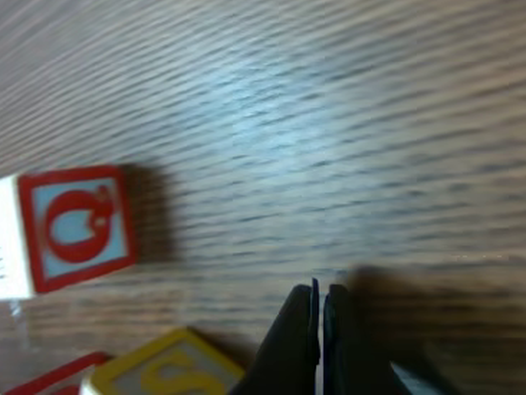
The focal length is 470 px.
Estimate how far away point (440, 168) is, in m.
0.087
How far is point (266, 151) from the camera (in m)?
0.107
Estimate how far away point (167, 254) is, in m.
0.126
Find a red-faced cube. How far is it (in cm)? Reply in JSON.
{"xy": [45, 230], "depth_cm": 11.2}
